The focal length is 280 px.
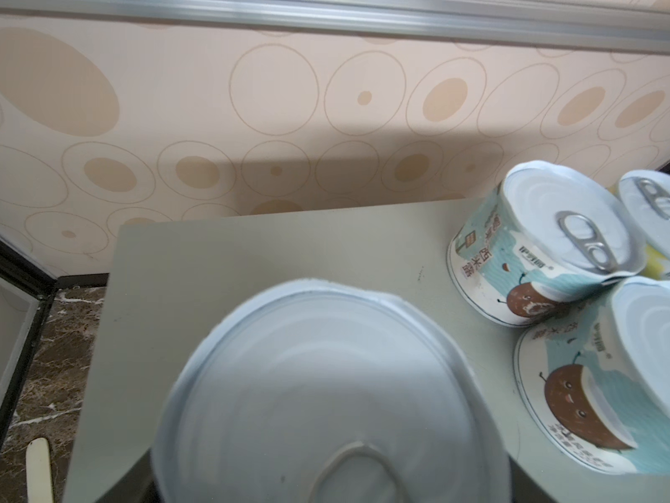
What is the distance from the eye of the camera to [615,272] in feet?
0.455

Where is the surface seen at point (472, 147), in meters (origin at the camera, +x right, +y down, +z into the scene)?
(0.219, -0.155, 0.460)

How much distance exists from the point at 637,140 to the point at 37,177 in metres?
0.937

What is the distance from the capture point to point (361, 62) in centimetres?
32.1

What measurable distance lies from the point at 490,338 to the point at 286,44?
0.313 m

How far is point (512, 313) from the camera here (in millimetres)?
174

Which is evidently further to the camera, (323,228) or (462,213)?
(462,213)

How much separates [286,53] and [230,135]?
0.391ft

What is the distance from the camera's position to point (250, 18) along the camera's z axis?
23.9 centimetres

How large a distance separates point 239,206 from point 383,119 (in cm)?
25.8

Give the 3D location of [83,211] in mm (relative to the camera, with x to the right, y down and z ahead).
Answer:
(-381, -56, 410)

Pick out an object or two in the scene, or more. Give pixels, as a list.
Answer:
- ninth can (330, 392)

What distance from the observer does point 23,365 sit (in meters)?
0.441

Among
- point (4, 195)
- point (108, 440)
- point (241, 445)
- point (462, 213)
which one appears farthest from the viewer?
point (4, 195)

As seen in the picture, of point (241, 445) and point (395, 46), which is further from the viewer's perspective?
point (395, 46)

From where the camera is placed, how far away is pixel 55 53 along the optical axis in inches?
10.07

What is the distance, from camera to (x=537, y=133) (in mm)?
458

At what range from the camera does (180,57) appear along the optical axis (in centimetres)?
28.1
